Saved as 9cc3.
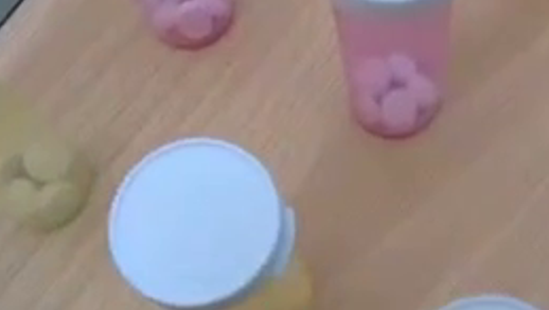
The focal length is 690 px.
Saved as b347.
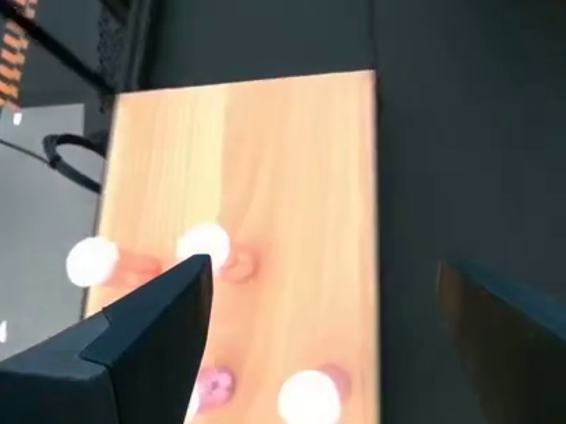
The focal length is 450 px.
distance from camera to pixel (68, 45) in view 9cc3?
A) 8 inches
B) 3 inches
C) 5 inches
A
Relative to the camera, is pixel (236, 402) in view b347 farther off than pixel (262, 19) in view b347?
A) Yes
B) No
B
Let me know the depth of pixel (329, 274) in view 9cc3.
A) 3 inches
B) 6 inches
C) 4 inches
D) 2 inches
B
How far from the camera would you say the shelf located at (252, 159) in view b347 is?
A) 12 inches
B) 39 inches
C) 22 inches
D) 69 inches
A
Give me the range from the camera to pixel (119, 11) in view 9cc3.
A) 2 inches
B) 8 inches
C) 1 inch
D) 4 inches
B
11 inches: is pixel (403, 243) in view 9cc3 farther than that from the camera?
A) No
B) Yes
A
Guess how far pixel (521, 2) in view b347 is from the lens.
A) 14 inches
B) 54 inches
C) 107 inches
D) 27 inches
A
